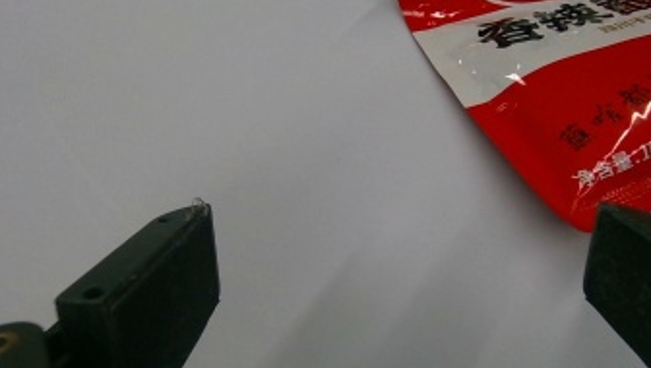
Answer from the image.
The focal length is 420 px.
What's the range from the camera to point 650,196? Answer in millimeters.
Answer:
129
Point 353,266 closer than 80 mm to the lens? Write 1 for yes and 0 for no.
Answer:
0
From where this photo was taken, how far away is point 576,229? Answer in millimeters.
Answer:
133
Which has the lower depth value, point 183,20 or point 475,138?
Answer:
point 475,138
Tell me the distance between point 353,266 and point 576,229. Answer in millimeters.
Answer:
75
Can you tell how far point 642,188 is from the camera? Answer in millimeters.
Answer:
128
